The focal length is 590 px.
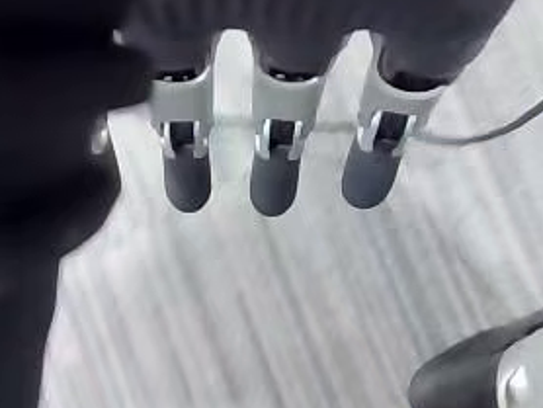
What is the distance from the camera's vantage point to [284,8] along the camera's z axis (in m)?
0.088

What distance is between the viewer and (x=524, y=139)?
1.881 feet

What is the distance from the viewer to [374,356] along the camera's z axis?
0.575 metres

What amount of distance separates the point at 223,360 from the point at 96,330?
156mm

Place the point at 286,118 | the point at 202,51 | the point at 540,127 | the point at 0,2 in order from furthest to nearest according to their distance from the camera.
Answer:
the point at 540,127 > the point at 286,118 > the point at 202,51 > the point at 0,2

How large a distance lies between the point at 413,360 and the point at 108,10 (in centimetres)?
55.8

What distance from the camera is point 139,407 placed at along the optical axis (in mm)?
618

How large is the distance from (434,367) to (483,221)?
0.141 meters

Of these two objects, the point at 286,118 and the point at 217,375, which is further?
the point at 217,375

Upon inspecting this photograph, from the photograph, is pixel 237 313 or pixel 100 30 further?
pixel 237 313

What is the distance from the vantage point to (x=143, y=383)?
2.039 feet

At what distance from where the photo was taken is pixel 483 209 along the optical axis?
572 mm

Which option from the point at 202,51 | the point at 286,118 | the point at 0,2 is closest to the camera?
the point at 0,2

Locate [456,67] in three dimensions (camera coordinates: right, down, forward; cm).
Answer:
(3.4, -2.5, 12.4)

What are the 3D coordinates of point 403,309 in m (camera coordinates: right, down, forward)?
(0.124, 0.101, 0.575)

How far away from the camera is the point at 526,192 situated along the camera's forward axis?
0.566m

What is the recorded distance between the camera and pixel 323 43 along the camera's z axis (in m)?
0.104

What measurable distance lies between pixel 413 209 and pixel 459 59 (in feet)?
1.564

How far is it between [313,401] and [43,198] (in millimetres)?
563

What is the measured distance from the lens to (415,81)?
13.2 centimetres

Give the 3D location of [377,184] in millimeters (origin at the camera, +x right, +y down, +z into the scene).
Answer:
(34, -6, 206)

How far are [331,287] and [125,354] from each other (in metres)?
0.239
